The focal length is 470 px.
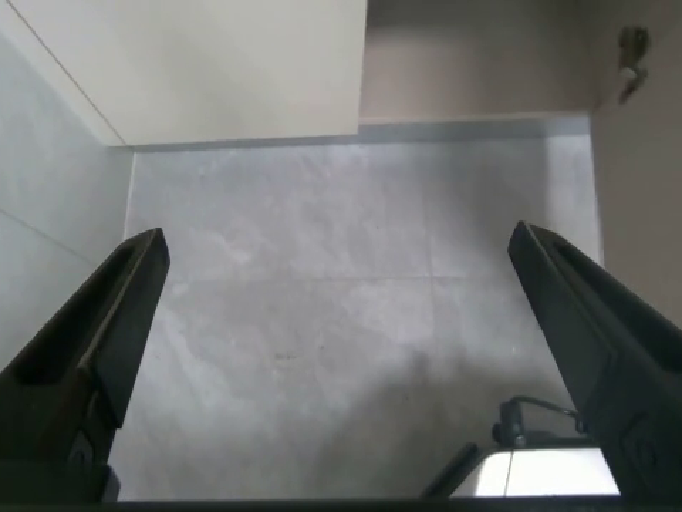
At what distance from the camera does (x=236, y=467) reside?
2.315ft

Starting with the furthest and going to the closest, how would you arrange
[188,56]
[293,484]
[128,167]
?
[128,167] → [293,484] → [188,56]

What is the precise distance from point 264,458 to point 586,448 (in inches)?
17.53

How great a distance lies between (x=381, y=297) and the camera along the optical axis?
2.600 feet

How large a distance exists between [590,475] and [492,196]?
495 millimetres

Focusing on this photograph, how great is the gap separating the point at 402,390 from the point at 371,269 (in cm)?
20.5

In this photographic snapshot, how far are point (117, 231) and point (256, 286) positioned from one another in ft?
0.836

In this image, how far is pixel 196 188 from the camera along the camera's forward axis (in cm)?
82.9

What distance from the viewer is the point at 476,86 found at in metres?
0.753

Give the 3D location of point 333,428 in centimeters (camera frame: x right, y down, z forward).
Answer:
(-1.4, 27.0, 72.8)

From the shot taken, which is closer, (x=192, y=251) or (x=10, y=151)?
(x=10, y=151)

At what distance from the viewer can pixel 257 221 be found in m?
0.822

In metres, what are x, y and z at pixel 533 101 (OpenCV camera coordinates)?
(0.296, -0.239, 0.744)

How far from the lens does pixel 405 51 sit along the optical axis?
0.761 m

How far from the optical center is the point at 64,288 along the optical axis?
0.621m

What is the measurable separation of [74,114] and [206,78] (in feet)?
0.694

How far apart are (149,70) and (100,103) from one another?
0.106 metres

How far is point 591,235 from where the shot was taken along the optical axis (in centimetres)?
82.6

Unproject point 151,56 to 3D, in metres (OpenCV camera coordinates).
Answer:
(-0.237, -0.249, 0.564)

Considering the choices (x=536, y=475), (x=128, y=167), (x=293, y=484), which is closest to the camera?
(x=536, y=475)

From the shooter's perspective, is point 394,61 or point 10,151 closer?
point 10,151

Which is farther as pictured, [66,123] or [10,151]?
[66,123]

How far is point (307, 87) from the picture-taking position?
0.646 m
